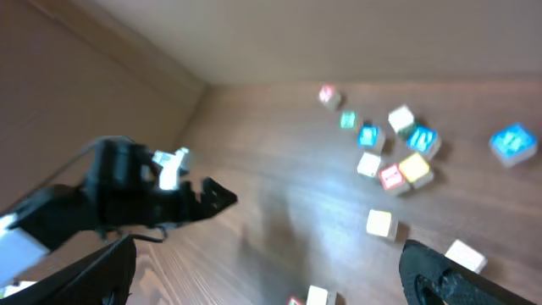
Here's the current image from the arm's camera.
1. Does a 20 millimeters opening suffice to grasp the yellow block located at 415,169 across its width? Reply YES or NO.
NO
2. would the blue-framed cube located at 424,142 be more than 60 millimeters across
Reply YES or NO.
NO
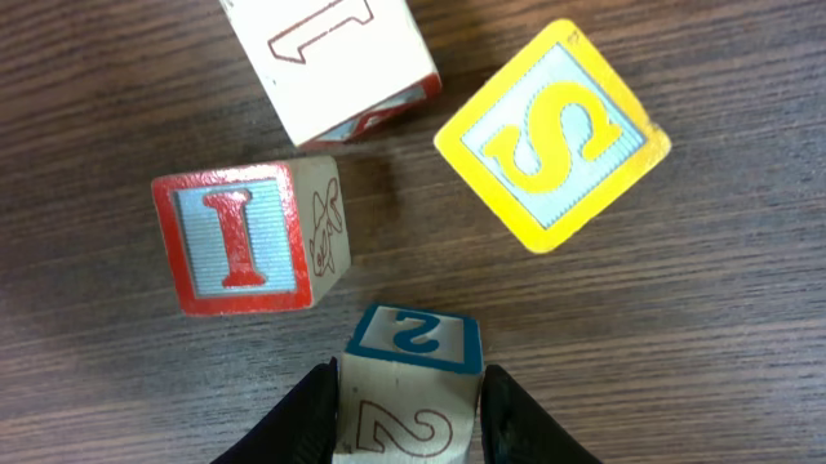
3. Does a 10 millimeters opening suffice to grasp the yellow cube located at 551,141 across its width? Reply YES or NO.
NO
